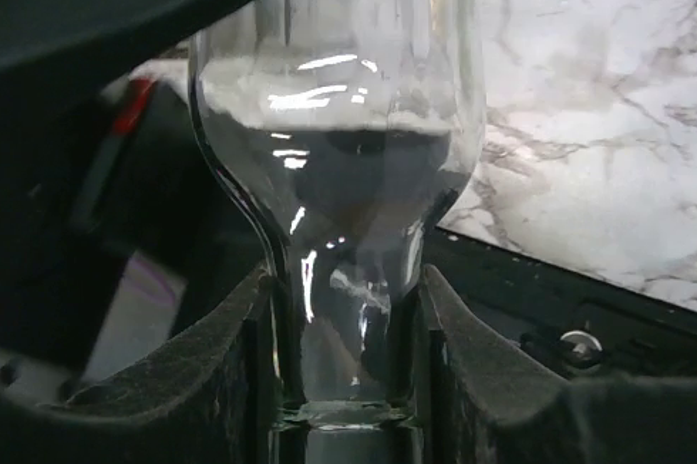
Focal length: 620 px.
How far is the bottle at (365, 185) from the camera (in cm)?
12.9
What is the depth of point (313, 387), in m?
0.12
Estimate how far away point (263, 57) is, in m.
0.12
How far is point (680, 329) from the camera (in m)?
0.38
